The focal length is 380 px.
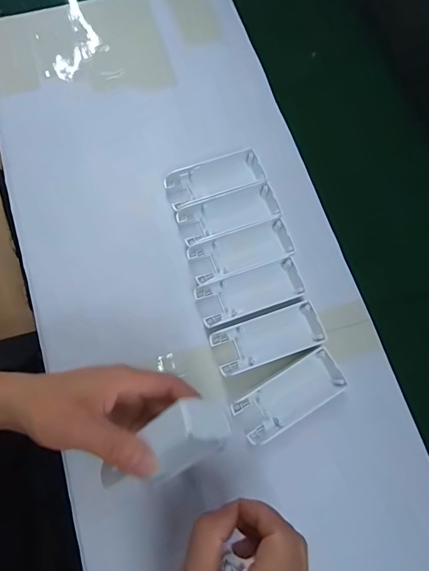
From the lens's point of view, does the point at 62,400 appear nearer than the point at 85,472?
Yes

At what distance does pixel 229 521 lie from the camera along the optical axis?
0.895ft

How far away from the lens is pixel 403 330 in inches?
20.57

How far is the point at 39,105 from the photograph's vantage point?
1.436ft

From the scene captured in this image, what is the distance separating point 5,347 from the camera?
1.285ft

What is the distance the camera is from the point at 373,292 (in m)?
0.54

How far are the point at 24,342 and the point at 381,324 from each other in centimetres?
45.2

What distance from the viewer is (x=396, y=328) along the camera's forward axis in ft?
1.73

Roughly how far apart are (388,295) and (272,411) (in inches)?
9.88

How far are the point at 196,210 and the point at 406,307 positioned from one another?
30.8cm

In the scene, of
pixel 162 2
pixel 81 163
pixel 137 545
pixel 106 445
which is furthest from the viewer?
pixel 162 2

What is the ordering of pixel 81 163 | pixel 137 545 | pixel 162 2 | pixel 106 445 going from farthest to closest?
1. pixel 162 2
2. pixel 81 163
3. pixel 137 545
4. pixel 106 445

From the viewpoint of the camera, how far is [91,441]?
24.5cm

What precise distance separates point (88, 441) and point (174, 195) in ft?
0.94

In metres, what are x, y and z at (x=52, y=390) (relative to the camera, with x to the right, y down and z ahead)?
(-0.121, 0.078, 0.272)

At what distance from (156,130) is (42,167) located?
0.502ft

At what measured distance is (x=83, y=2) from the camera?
0.48 m

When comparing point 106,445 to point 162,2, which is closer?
point 106,445

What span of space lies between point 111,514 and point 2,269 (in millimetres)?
319

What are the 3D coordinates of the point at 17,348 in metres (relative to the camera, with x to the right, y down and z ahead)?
(-0.216, 0.068, 0.393)

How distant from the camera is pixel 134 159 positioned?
477 mm

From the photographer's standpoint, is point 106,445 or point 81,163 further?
point 81,163

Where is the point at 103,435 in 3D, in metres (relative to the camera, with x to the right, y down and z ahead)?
(-0.075, 0.100, 0.248)
